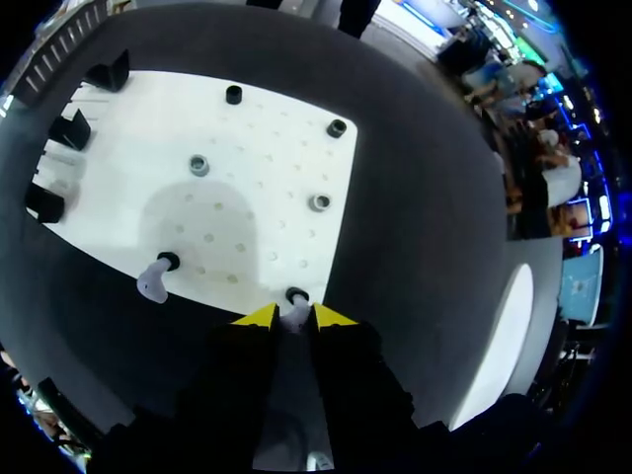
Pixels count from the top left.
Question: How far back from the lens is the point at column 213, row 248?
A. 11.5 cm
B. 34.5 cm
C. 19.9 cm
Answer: A

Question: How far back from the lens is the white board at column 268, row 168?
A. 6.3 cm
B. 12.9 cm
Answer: B

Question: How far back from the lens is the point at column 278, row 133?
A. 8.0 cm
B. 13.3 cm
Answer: B

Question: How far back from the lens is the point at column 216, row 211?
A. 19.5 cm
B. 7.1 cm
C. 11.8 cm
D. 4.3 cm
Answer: C

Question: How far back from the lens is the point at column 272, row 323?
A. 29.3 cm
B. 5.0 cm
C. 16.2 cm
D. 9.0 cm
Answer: D

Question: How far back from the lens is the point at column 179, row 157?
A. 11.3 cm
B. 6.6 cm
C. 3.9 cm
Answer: A

